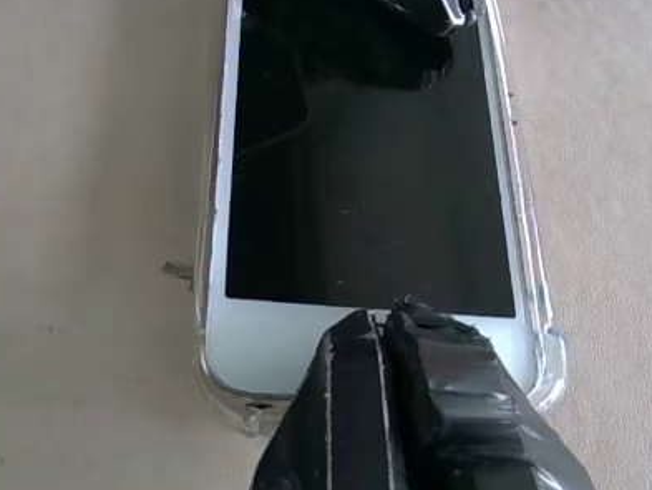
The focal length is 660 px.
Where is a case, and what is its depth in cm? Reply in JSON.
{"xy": [253, 414], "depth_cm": 9.8}
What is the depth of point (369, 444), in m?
0.063
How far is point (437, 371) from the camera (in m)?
0.070
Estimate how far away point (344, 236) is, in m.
0.111
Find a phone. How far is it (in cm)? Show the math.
Location: (364, 190)
Endpoints: (211, 150), (508, 139)
Apparent size = √((508 - 211)² + (150 - 139)²) = 297 px
True size ≈ 5.6 cm
Distance = focal length · true size / apparent size = 660 · 5.6 / 297 = 12.4 cm
